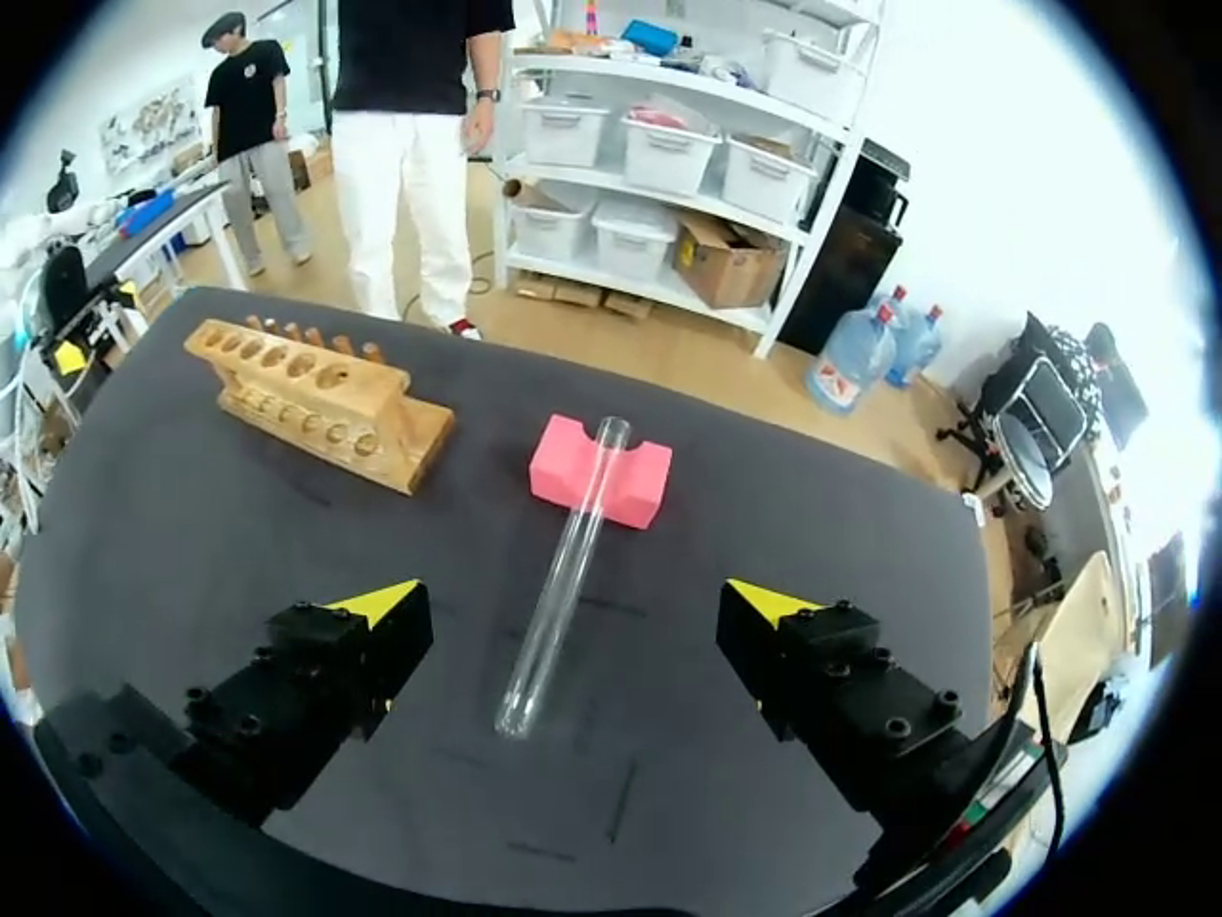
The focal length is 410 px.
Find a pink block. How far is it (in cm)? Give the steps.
Pixel: (640, 482)
Edge pixels: (532, 453), (662, 491)
Apparent span = √((662 − 532)² + (491 − 453)²) = 135 px
Actual span ≈ 8.0 cm
Depth = focal length × actual span ÷ apparent span = 410 × 8.0 ÷ 135 = 24.3 cm
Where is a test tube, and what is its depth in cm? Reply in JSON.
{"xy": [564, 574], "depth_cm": 23.3}
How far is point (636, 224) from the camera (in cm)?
129.1
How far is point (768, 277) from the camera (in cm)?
134.9
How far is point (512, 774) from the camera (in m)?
0.16
